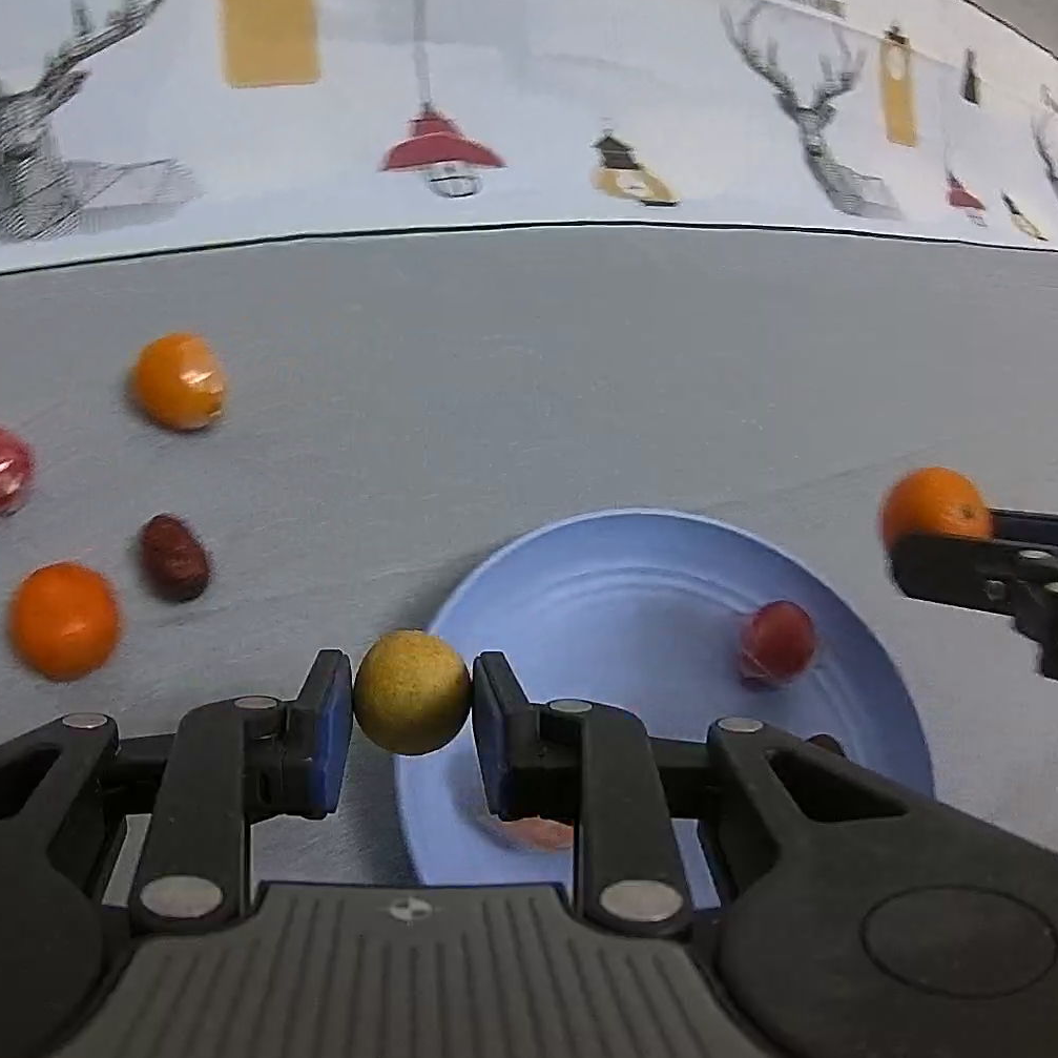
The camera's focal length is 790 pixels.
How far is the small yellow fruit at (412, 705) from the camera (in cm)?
14.5
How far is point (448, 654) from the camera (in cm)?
14.1
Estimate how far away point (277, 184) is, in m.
0.422
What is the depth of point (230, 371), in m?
0.332
